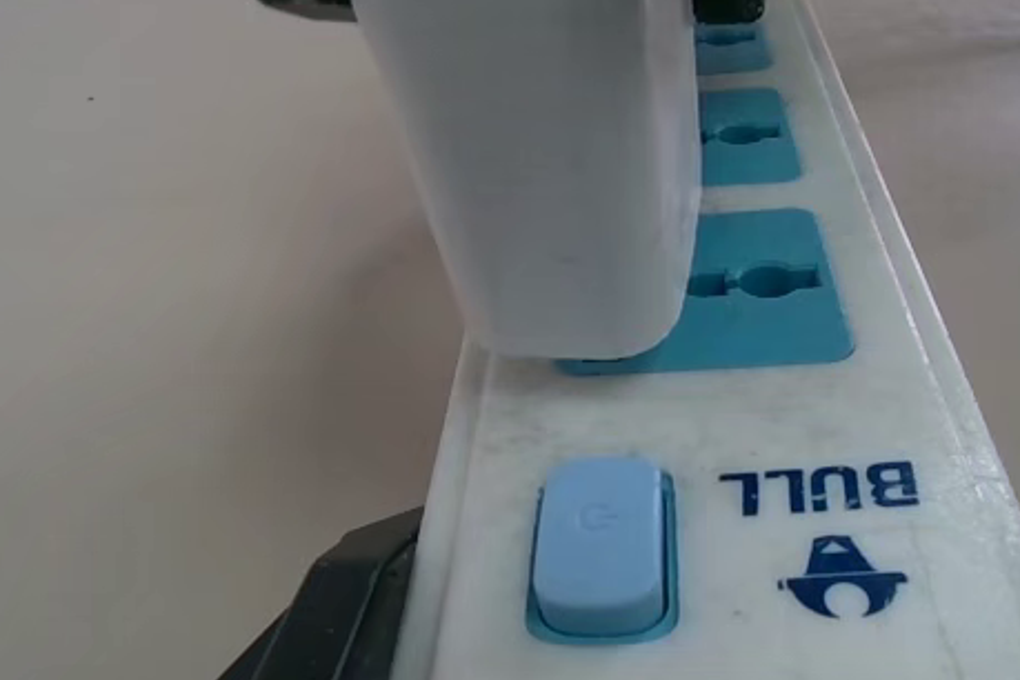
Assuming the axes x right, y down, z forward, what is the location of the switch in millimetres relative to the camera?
(-2, 6, 72)
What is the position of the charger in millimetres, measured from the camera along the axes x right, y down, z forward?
(-6, -24, 65)
